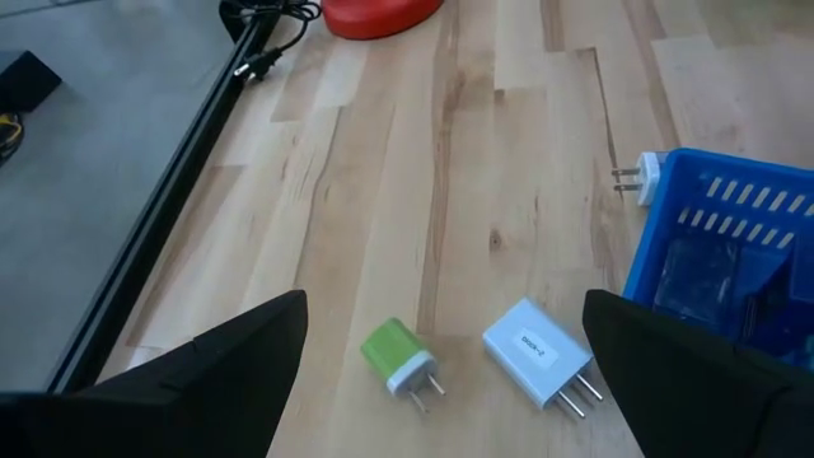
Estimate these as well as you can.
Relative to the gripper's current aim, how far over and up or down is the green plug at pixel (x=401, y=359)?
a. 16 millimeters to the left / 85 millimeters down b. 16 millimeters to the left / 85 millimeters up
a
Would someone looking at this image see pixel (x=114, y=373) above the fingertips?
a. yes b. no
b
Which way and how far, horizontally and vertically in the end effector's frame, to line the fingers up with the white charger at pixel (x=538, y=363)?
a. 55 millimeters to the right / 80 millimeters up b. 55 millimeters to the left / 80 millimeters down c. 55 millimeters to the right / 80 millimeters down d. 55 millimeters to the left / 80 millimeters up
c
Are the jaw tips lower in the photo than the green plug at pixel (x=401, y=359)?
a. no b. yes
a
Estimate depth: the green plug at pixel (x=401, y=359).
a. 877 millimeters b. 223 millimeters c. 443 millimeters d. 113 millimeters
b
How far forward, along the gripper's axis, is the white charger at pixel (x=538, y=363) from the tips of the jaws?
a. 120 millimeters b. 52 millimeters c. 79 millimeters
c
